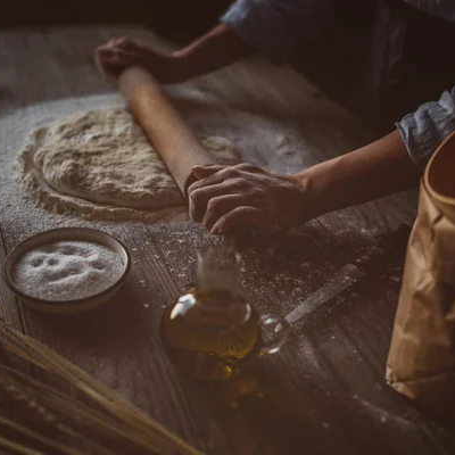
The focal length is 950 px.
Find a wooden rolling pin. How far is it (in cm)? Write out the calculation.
Pixel: (163, 125)
Edges: (127, 68), (193, 179)
Span in the image = sqrt((193 - 127)^2 + (179 - 68)^2) = 129 px
True span: about 16.3 cm
Depth = focal length * true span / span in the image = 950 * 16.3 / 129 = 120.0 cm
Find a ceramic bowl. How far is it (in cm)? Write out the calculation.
Pixel: (64, 237)
Edges: (3, 276), (130, 262)
Span in the image = sqrt((130 - 3)^2 + (276 - 262)^2) = 128 px
True span: about 12.9 cm
Depth = focal length * true span / span in the image = 950 * 12.9 / 128 = 95.7 cm
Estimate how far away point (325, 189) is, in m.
1.074
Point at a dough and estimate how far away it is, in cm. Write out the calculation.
Pixel: (110, 162)
Edges: (26, 150), (236, 162)
Span in the image = sqrt((236 - 26)^2 + (162 - 150)^2) = 210 px
True span: about 25.8 cm
Depth = focal length * true span / span in the image = 950 * 25.8 / 210 = 116.7 cm
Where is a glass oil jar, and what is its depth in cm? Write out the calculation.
Pixel: (217, 322)
Edges: (216, 379), (220, 247)
Span in the image = sqrt((220 - 216)^2 + (379 - 247)^2) = 132 px
True span: about 12.0 cm
Depth = focal length * true span / span in the image = 950 * 12.0 / 132 = 86.4 cm
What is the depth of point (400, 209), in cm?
113.5
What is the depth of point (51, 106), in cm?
134.7
